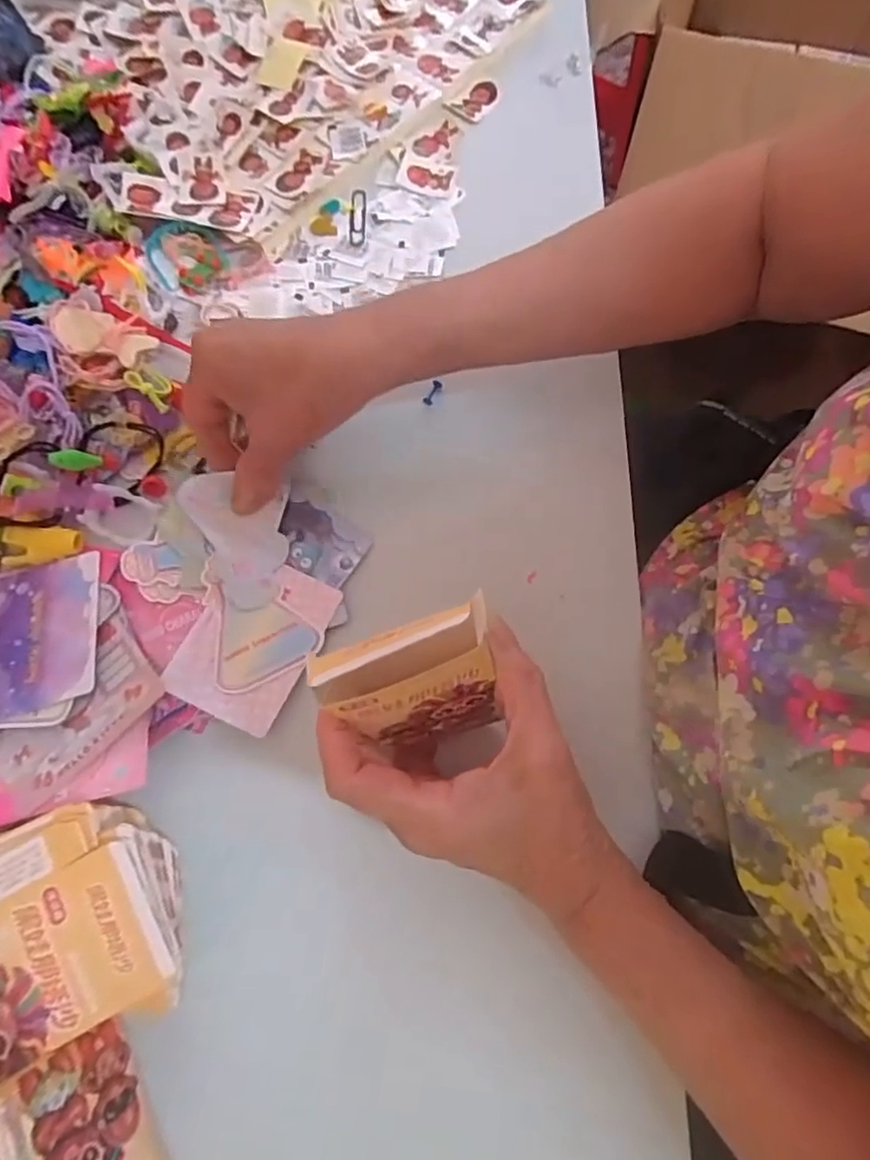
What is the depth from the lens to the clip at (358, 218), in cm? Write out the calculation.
Opposite edges: (357, 189), (357, 247)
Actual size across the view ~ 4.0 cm
Size in pixels = 247 - 189 = 58 px
Focal length ~ 630 px
Depth = focal length * actual size / size in pixels = 630 * 4.0 / 58 = 43.4 cm
